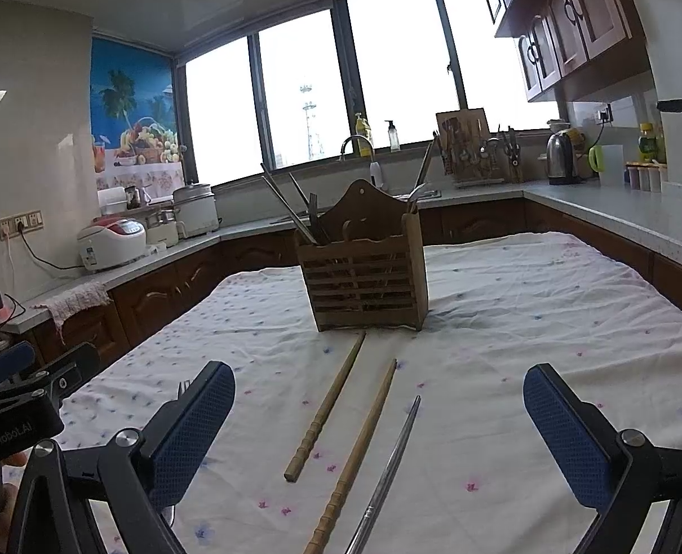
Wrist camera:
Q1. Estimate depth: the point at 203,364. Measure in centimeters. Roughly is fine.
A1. roughly 42 centimeters

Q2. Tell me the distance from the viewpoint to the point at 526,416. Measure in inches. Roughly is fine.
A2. roughly 9 inches

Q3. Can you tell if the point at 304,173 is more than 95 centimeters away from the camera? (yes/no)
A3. yes

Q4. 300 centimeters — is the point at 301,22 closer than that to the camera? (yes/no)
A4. yes

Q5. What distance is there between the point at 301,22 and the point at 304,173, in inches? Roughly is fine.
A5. roughly 44 inches

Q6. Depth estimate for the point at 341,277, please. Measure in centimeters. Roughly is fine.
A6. roughly 43 centimeters

